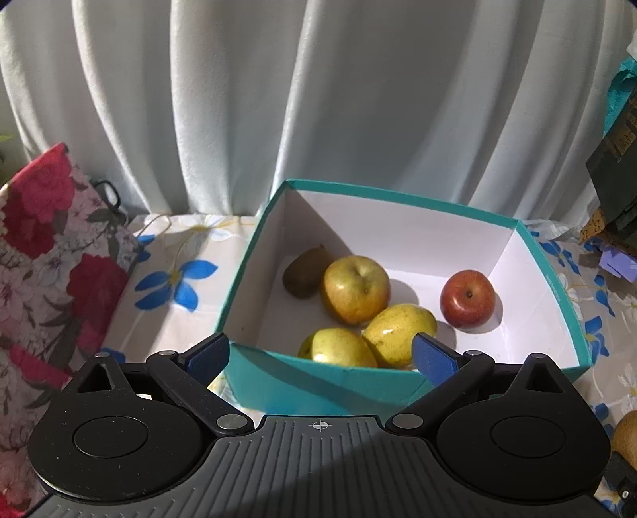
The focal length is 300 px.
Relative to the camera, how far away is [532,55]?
0.916ft

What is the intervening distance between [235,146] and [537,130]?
47.5cm

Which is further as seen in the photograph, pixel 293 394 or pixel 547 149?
pixel 547 149

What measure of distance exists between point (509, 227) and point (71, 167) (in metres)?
0.53

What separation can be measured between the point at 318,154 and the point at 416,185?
0.17 m

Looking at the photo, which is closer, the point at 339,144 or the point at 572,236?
the point at 339,144

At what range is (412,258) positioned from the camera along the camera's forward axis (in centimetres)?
35.6

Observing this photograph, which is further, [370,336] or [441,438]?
[370,336]

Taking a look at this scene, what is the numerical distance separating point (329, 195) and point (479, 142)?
0.908 ft

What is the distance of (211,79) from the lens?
0.919ft

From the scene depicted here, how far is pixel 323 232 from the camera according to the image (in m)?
0.35

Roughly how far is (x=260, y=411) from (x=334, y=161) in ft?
1.06

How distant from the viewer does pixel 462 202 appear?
479mm

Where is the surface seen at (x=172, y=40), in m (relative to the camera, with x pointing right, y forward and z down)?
(-0.164, 0.233, -0.250)

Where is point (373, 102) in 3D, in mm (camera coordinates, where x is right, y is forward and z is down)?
(71, 343, -209)

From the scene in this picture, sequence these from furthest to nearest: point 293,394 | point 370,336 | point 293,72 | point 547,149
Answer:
point 547,149
point 293,72
point 370,336
point 293,394

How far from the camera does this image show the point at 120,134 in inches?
11.94

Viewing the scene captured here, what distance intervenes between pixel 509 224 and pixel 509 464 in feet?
1.10

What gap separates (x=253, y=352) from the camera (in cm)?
15.7

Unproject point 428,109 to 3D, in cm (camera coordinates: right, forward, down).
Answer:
(15.5, 36.2, -21.8)

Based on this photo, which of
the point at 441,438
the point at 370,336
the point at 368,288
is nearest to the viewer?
the point at 441,438

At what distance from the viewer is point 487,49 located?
0.28 m

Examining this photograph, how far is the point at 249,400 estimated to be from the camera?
0.698 ft
